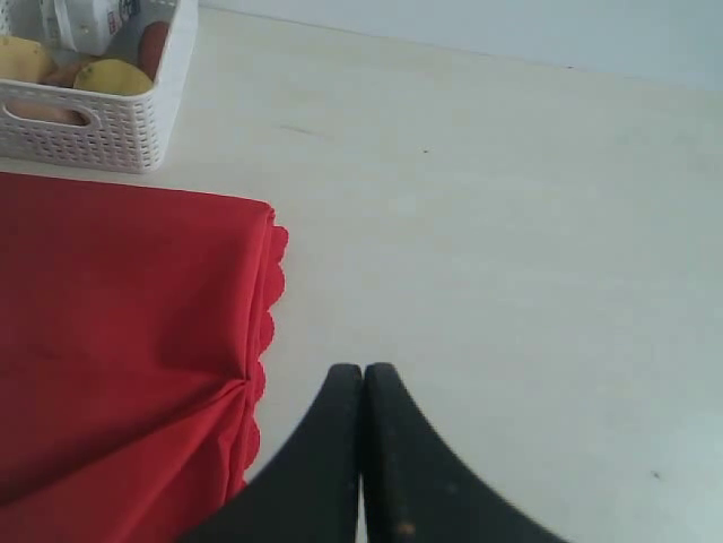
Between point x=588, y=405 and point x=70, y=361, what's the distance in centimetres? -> ~35.2 cm
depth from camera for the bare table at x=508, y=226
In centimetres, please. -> ~48.4 cm
